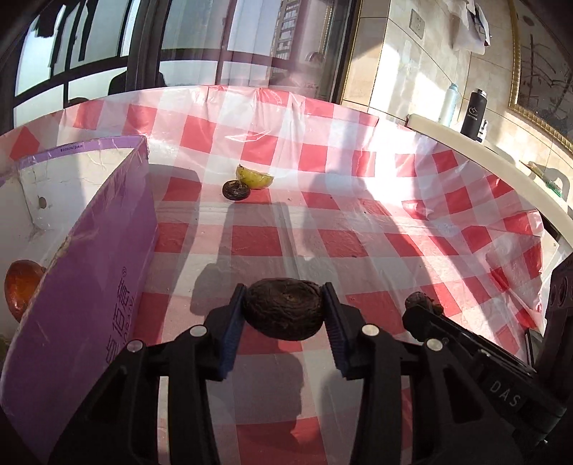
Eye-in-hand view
**To keep a tool well away from the white bottle at 450,99, on which side of the dark round fruit at 285,309 should it wait, left or right in the image? Return JSON.**
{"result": "left"}

**After spinning the image half a turn, is the white bottle at 450,99 on the right-hand side? Return JSON.**
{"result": "no"}

**Suppose the dark round fruit at 285,309 and the white bottle at 450,99 were aligned directly in front of the lens, one behind the other. Which would hide the other, the dark round fruit at 285,309 or the white bottle at 450,99? Return JSON.**
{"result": "the dark round fruit"}

